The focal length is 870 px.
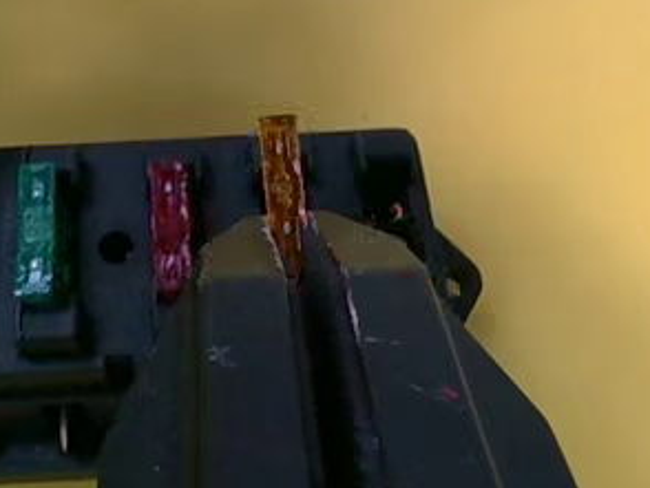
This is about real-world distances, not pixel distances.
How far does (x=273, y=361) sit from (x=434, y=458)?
0.014 meters

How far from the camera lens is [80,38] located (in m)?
0.158

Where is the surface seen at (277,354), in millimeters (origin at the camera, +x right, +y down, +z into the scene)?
(-4, 9, 69)

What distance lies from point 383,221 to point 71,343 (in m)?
0.048

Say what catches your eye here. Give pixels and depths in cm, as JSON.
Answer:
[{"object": "orange-brown fuse", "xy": [277, 171], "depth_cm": 11.2}]

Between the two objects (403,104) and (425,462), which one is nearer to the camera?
(425,462)

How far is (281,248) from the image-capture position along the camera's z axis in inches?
3.83

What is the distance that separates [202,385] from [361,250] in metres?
0.024

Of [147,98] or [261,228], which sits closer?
[261,228]

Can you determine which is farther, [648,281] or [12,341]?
[648,281]

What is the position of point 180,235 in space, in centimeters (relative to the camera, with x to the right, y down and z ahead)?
(-2.0, -0.1, 11.9)

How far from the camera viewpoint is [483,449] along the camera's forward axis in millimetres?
66

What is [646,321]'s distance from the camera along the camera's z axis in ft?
0.495

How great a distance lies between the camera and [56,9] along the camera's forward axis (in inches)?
6.28

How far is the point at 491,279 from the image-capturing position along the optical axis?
0.151m

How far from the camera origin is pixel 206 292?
0.249ft

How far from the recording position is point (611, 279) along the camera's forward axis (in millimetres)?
153
